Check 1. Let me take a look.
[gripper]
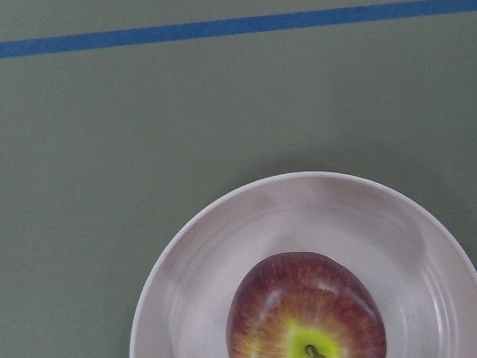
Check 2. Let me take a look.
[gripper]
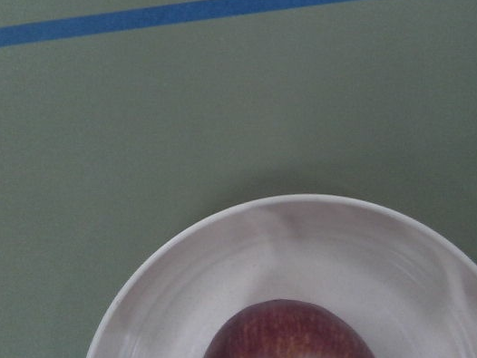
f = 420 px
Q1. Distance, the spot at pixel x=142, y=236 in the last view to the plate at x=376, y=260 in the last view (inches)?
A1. 4.4 inches.

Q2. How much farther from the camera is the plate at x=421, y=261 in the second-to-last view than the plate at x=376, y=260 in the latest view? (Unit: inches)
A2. 2.2 inches.

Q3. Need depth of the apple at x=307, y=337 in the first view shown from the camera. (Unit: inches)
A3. 7.4 inches.

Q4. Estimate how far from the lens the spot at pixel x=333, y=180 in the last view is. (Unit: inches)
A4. 7.9 inches.

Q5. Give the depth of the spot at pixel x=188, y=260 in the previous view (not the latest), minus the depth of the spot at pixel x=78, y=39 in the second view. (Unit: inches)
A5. 1.6 inches.

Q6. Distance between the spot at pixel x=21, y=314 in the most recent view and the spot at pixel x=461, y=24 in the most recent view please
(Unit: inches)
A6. 10.1 inches.

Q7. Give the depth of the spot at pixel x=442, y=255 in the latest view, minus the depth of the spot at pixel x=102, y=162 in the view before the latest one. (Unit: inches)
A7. -3.7 inches.

